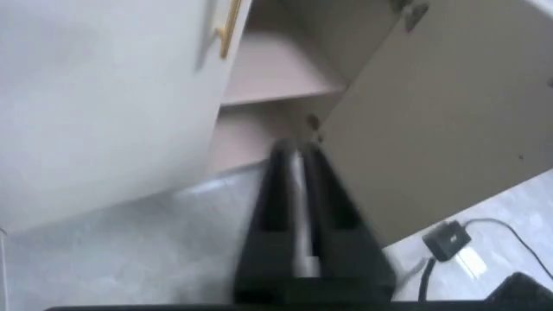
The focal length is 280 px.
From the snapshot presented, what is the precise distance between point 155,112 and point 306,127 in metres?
0.546

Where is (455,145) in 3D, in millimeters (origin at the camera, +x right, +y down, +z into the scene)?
(375, -28, 582)

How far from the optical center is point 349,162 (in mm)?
808

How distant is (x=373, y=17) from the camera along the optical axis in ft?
2.110

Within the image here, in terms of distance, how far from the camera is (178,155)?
59.0 centimetres

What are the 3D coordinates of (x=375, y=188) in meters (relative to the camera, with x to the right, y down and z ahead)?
(0.275, 0.083, 0.778)

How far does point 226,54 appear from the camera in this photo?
0.398 m

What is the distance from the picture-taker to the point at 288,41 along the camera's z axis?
775 millimetres

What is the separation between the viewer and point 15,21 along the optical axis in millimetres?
262

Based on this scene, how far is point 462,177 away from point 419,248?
0.590 m

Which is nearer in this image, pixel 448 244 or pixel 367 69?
pixel 367 69

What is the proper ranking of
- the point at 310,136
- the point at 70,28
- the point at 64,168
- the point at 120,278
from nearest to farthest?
the point at 70,28 < the point at 64,168 < the point at 120,278 < the point at 310,136

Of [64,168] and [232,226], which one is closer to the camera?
[64,168]

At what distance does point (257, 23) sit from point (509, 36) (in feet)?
1.816

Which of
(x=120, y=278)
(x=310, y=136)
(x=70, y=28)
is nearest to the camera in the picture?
(x=70, y=28)

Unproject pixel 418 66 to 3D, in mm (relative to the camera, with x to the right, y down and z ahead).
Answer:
(303, -195, 593)

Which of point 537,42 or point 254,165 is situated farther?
point 254,165

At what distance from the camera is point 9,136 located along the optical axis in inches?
14.10

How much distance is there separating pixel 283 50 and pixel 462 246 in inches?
39.49

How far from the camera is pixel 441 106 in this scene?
58.5 centimetres

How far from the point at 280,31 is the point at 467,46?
0.459 meters

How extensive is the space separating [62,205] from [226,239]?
42.3 cm

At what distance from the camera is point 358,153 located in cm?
77.5
